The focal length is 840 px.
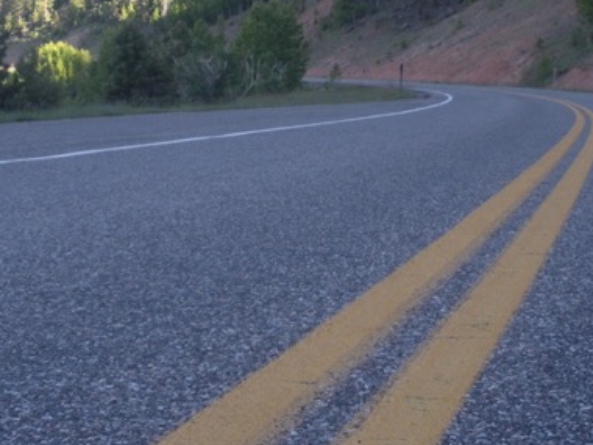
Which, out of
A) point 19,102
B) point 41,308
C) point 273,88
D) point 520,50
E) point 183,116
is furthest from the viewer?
point 520,50

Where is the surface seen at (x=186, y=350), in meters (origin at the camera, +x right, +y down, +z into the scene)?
(-0.32, 0.37, 2.51)

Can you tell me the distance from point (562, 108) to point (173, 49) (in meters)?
33.2

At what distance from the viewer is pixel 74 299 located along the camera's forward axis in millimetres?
3063

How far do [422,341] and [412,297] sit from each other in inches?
20.1

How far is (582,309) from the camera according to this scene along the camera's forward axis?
3032 millimetres

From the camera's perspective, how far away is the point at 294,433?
1938 millimetres

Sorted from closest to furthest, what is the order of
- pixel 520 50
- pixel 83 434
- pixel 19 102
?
pixel 83 434 < pixel 19 102 < pixel 520 50

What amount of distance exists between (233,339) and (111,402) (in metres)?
0.57

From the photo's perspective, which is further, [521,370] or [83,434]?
[521,370]

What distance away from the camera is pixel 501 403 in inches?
84.6

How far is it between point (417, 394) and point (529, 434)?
32 centimetres

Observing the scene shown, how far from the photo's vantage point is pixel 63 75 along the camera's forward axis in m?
75.6

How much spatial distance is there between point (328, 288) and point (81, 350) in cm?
108

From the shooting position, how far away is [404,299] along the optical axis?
10.2ft

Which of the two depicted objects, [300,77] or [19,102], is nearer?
[19,102]

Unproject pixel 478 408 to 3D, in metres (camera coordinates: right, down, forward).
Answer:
(0.45, 0.46, 2.12)

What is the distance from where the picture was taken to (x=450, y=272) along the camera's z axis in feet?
11.6

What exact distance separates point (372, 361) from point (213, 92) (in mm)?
37395

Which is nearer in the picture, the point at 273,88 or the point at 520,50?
the point at 273,88

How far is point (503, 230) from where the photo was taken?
14.8ft

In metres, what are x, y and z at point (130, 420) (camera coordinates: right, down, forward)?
(-0.38, 0.46, 2.01)

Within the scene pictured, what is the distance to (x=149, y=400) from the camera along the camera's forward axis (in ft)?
7.01
